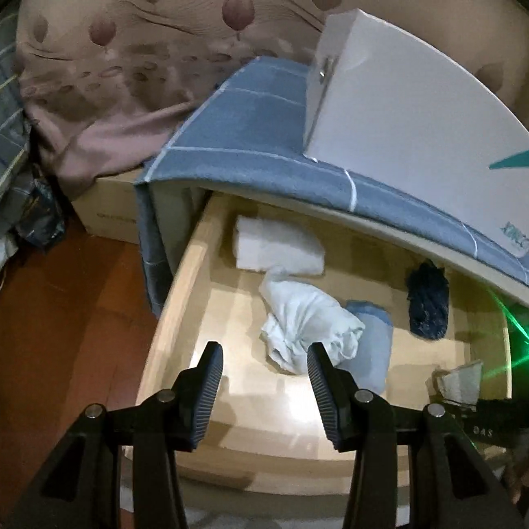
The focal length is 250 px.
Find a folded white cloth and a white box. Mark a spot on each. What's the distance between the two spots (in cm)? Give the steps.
Folded white cloth: pixel (276, 248), depth ≈ 24.8 cm
White box: pixel (423, 134), depth ≈ 12.2 cm
Difference in the image plane ≈ 11.6 cm
Depth difference = 24.8 - 12.2 = 12.6 cm
Total distance = √(difference in the image plane² + depth difference²) = √(11.6² + 12.6²) = 17.1 cm
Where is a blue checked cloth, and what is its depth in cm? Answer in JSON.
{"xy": [251, 134], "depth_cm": 16.6}
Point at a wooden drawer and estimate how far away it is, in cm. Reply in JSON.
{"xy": [171, 309], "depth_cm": 16.7}
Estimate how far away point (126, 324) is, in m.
0.523
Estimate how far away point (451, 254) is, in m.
0.156
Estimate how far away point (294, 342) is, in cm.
20.0
